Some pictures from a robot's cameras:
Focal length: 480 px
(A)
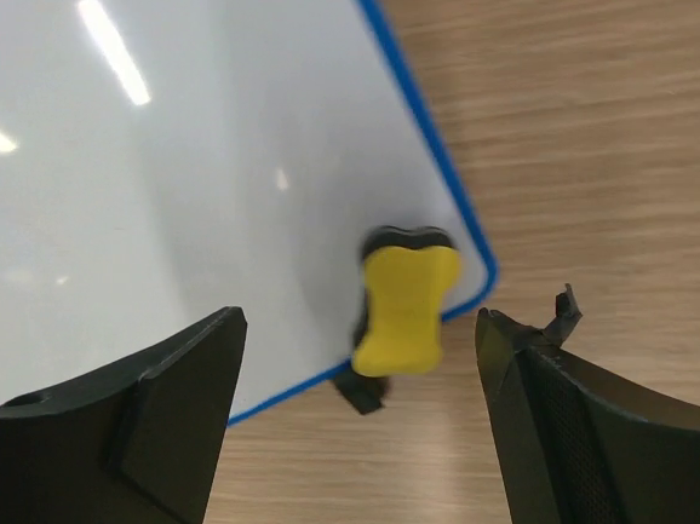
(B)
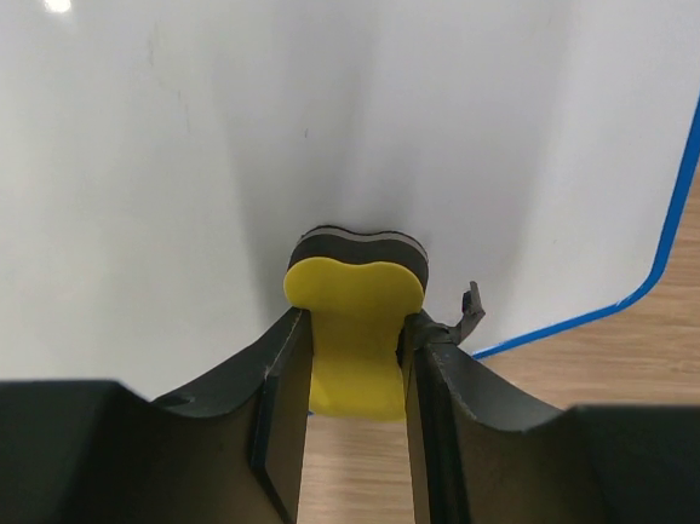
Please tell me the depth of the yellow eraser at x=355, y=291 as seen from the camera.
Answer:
around 0.126 m
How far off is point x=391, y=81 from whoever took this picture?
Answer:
around 0.116 m
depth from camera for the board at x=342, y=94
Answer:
around 0.117 m
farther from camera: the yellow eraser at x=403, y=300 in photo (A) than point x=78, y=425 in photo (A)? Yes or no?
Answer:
yes
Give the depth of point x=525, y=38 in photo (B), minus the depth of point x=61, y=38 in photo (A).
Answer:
-0.034 m
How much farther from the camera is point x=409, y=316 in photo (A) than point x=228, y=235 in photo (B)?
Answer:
0.065 m
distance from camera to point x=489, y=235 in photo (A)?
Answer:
around 0.246 m
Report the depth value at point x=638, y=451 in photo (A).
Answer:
around 0.061 m
